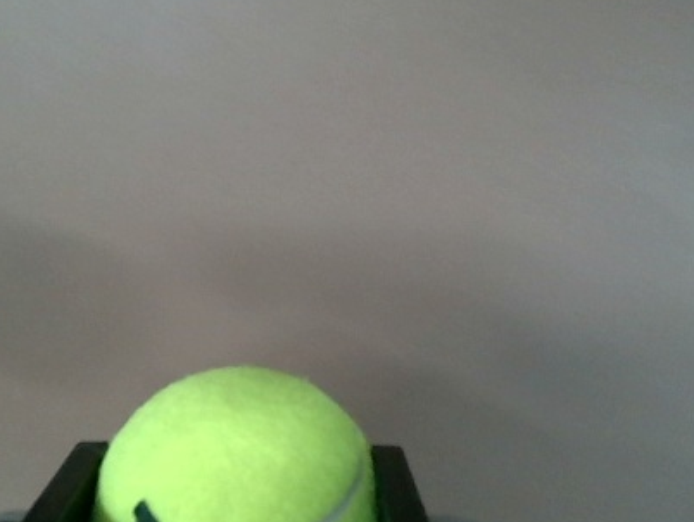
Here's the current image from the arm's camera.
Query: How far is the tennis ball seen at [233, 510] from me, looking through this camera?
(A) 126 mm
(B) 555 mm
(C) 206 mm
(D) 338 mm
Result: (A)
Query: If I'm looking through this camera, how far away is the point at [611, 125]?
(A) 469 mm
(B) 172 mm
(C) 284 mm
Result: (C)
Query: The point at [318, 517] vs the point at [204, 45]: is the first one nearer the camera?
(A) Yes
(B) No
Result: (A)
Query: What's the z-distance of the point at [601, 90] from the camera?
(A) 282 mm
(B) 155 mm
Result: (A)
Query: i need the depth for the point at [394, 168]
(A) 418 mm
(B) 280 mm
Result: (B)
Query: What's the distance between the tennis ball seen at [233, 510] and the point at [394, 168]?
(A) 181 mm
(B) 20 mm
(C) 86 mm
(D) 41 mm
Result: (A)
